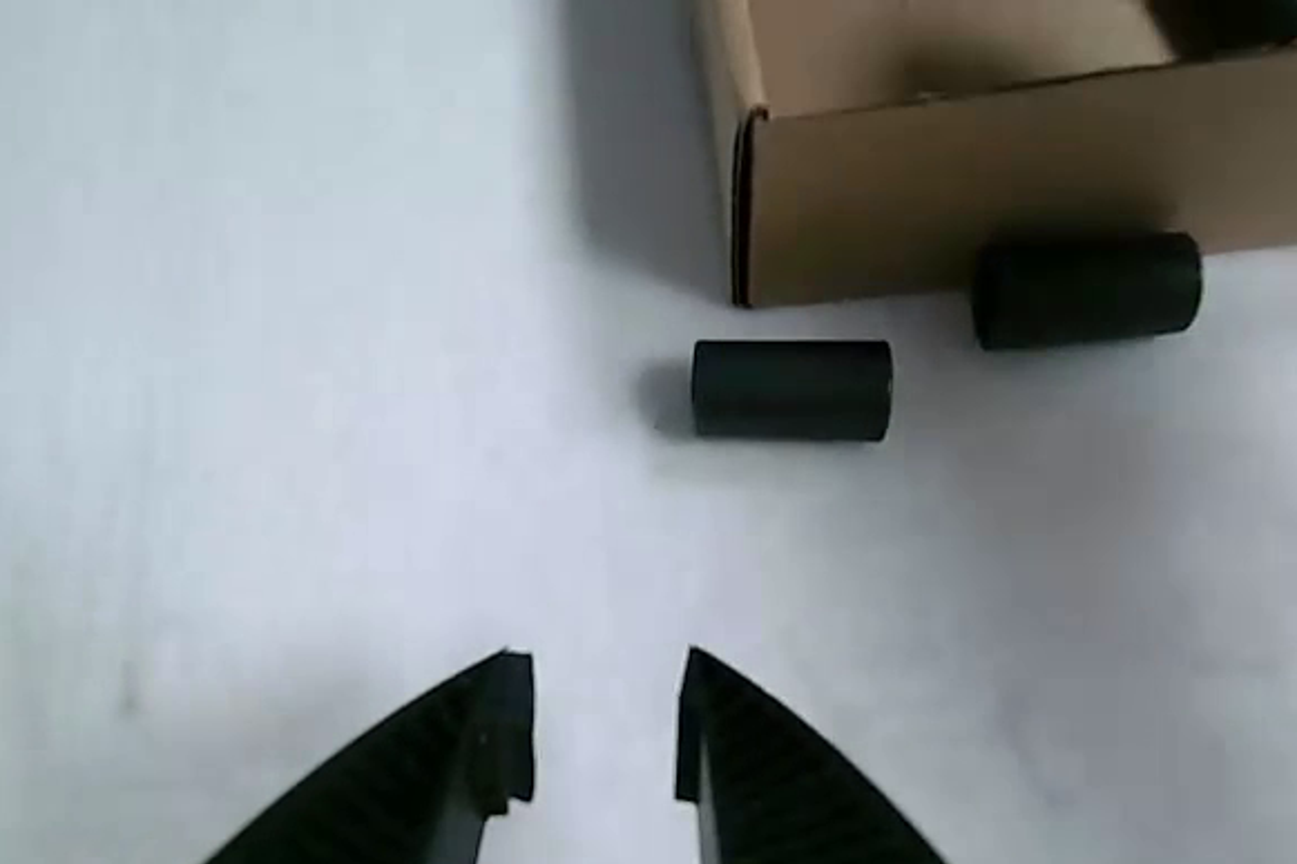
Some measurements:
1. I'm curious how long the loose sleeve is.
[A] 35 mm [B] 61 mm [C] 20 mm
[A]
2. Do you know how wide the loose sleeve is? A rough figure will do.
18 mm
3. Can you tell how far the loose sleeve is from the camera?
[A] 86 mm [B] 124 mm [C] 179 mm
[C]
